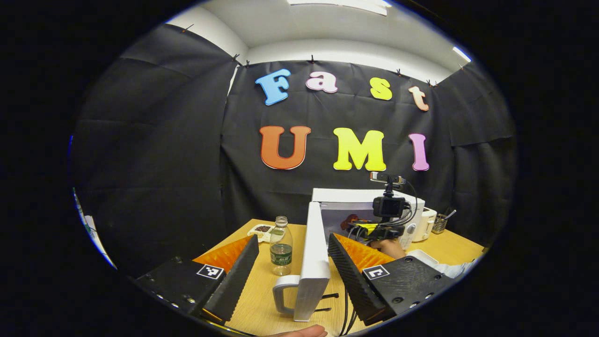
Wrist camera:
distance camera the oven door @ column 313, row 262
around 14.0cm

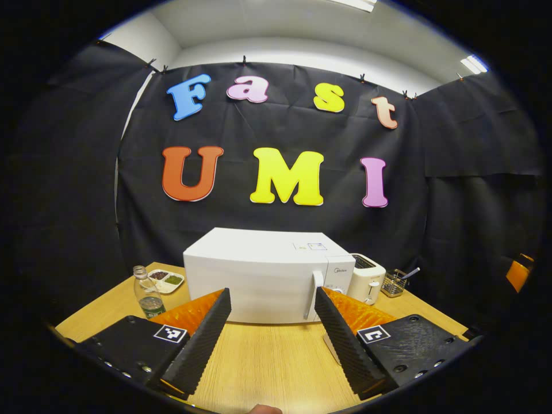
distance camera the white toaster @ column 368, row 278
around 45.0cm

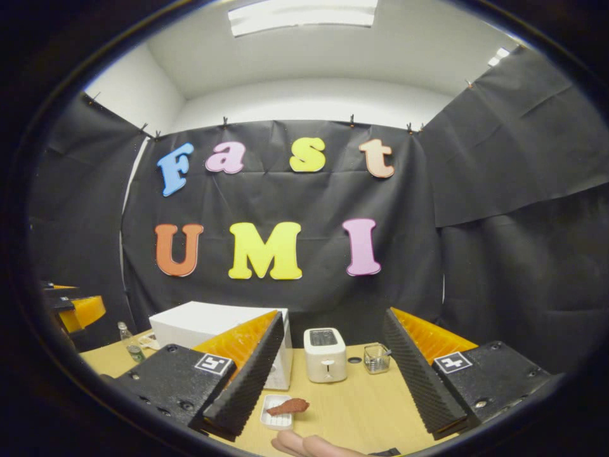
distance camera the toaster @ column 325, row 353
around 47.5cm

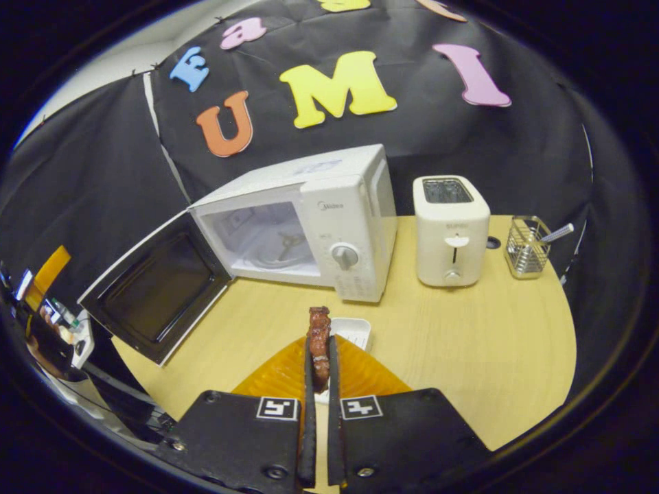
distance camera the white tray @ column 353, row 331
around 30.9cm

